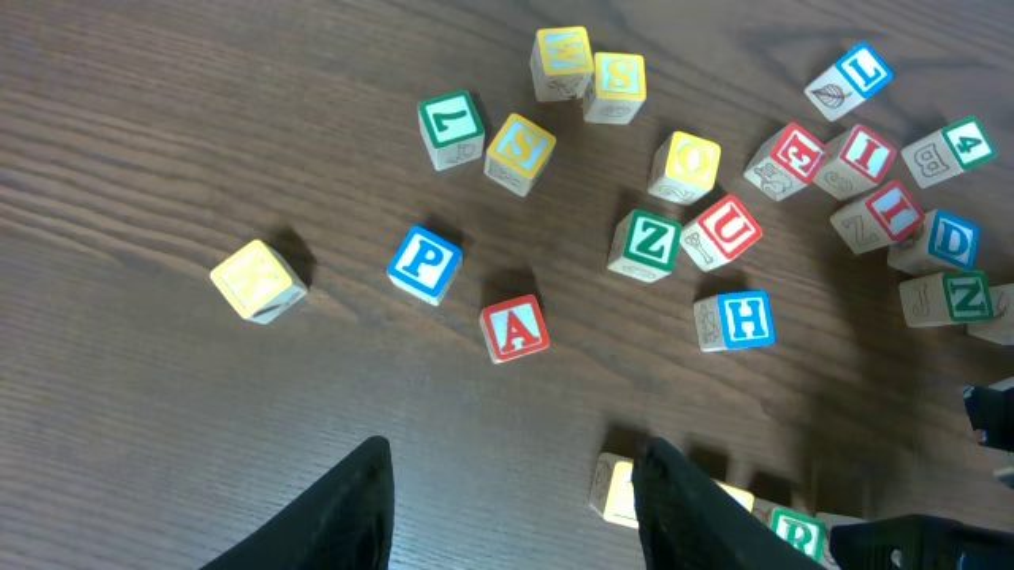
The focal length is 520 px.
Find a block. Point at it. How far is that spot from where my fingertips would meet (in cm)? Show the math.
Where the fingertips would meet: at (505, 467), depth ≈ 9.5 cm
Block: at (523, 144), depth ≈ 28.6 cm
Forward = object depth - fingertip depth = 28.6 - 9.5 = 19.1 cm
Right of the fingertips ≈ 0.8 cm
Down from the fingertips ≈ -11.2 cm
Straight-line distance = √(forward² + right² + down²) = √(19.1² + 0.8² + (-11.2)²) = 22.2 cm
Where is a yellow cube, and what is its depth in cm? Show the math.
Position in the image: (685, 168)
Edges: (676, 201), (693, 135)
Size in pixels = √((693 - 676)² + (201 - 135)²) = 68 px
Actual size ≈ 3.9 cm
Depth = focal length × actual size / size in pixels = 520 × 3.9 / 68 = 29.8 cm
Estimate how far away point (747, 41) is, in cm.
35.0
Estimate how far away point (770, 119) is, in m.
0.341
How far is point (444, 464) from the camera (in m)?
0.281
